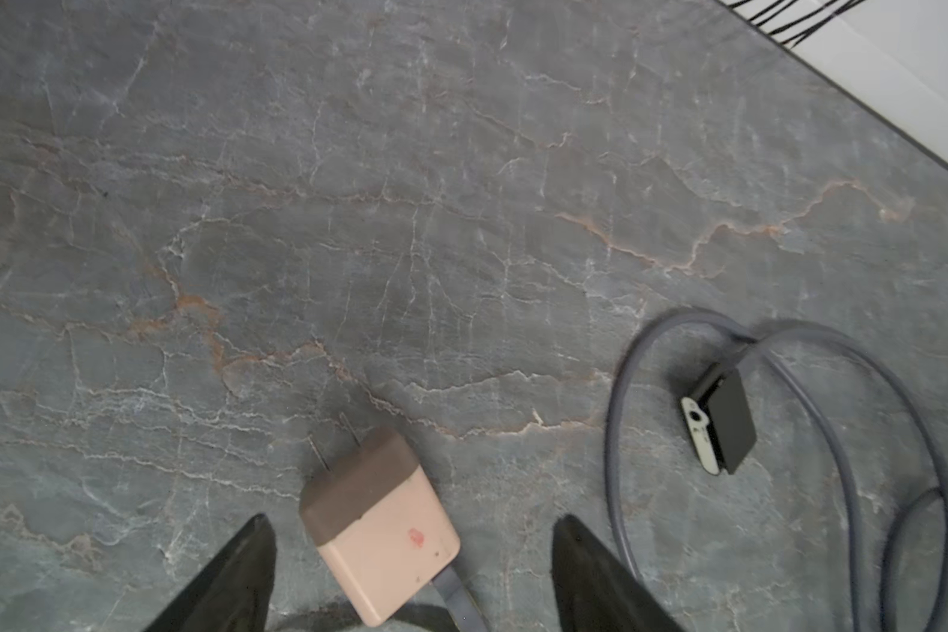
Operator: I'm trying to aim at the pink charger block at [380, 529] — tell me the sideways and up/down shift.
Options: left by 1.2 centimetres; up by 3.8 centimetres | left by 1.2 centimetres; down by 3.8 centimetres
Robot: left by 1.2 centimetres; down by 3.8 centimetres
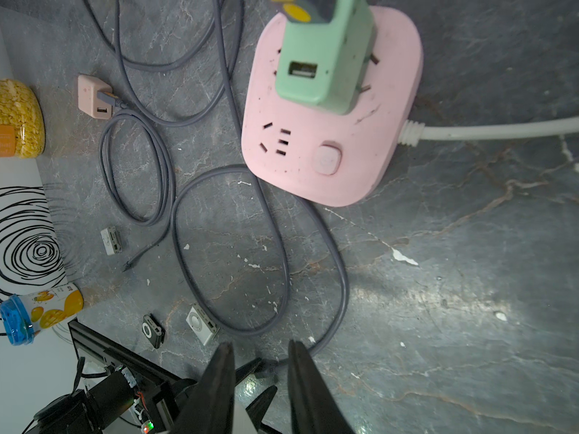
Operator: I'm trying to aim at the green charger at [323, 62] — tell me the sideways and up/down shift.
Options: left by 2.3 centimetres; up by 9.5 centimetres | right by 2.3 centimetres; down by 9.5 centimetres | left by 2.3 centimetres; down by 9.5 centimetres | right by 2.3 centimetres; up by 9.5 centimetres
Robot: right by 2.3 centimetres; up by 9.5 centimetres
